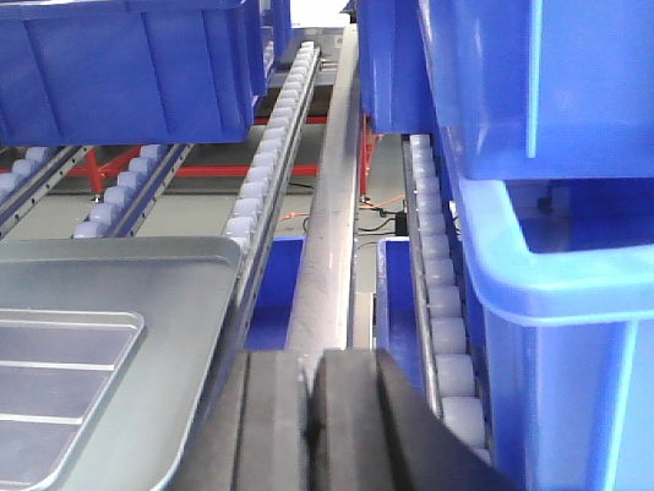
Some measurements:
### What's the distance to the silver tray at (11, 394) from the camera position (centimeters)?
~35.7cm

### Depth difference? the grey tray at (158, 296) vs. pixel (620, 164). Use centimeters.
~17.5cm

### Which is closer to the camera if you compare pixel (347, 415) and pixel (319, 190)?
pixel (347, 415)

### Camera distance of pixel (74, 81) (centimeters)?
~66.9cm

